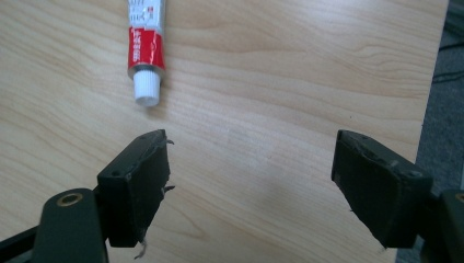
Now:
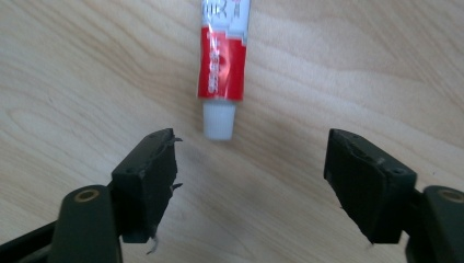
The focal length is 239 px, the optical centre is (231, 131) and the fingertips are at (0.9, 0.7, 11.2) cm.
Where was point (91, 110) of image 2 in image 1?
[46, 107]
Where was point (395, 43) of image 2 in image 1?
[275, 32]
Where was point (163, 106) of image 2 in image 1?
[108, 97]
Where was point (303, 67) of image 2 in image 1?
[213, 55]
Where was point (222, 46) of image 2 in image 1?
[142, 34]
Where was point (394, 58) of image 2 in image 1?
[279, 40]
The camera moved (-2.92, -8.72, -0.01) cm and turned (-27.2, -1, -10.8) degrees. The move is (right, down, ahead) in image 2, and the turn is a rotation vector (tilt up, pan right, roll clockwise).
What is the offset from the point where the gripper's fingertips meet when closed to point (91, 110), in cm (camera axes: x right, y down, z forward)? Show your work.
In image 1: (46, 107)
Lens distortion: small
Without the rotation = (46, 107) rotated by (27.2, 1, 10.8) degrees = (33, -67)
Parallax in y = -67 − 110 = -177 px
Pixels from centre = -67 − 131 = -198 px
Depth = (focal length × move down − pixels from centre × move ahead) ÷ parallax = (239 × (-8.72) − (-198) × (-0.01)) ÷ (-177) = (-2084.08 − 1.98) ÷ (-177) = -2086.06 ÷ (-177) = 11.8 cm
Right of the camera = (x − centre x) × depth ÷ focal length = (91 − 231) × 11.8 ÷ 239 = -6.9 cm
Down from the camera = (y − centre y) × depth ÷ focal length = (110 − 131) × 11.8 ÷ 239 = -1.0 cm
Offset = (right, down, depth) − fingertips = (-6.9, -1.0, 11.8) − (0.9, 0.7, 11.2) = (-7.8, -1.7, 0.6) cm
Between the fingers? no
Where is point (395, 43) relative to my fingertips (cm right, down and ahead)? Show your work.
In image 1: (275, 32)
Lens distortion: small
Without the rotation = (275, 32) rotated by (27.2, 1, 10.8) degrees = (337, -133)
Parallax in y = -133 − 43 = -176 px
Pixels from centre = -133 − 131 = -264 px
Depth = (focal length × move down − pixels from centre × move ahead) ÷ parallax = (239 × (-8.72) − (-264) × (-0.01)) ÷ (-176) = (-2084.08 − 2.64) ÷ (-176) = -2086.72 ÷ (-176) = 11.9 cm
Right of the camera = (x − centre x) × depth ÷ focal length = (395 − 231) × 11.9 ÷ 239 = 8.2 cm
Down from the camera = (y − centre y) × depth ÷ focal length = (43 − 131) × 11.9 ÷ 239 = -4.4 cm
Offset = (right, down, depth) − fingertips = (8.2, -4.4, 11.9) − (0.9, 0.7, 11.2) = (7.3, -5.1, 0.7) cm
Between the fingers? no
